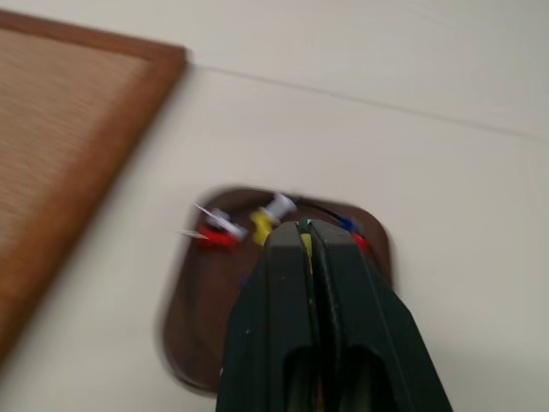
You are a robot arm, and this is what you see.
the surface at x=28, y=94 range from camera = 19.8 cm
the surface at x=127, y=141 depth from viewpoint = 18.3 cm
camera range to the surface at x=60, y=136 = 18.2 cm
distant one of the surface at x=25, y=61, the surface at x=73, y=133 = the surface at x=25, y=61
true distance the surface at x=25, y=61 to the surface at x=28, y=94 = 3.3 cm
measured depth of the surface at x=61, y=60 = 22.0 cm
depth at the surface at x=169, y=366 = 12.9 cm
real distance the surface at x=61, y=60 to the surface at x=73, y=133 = 7.0 cm
